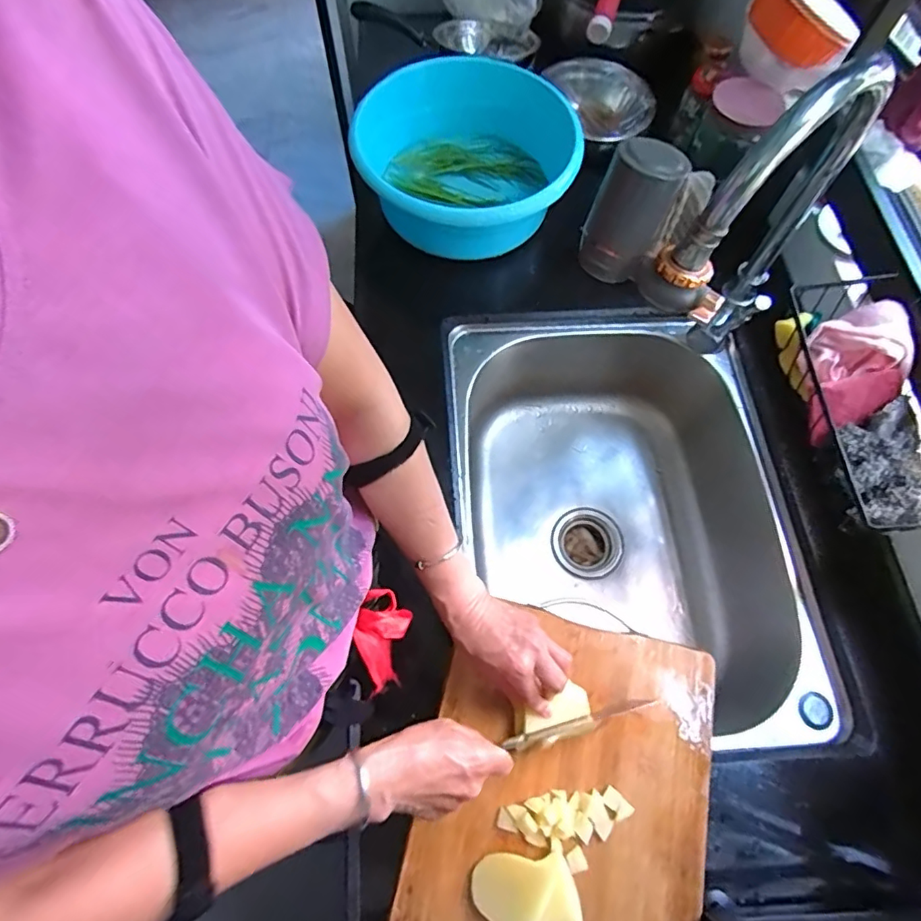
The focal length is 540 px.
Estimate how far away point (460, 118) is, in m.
0.72
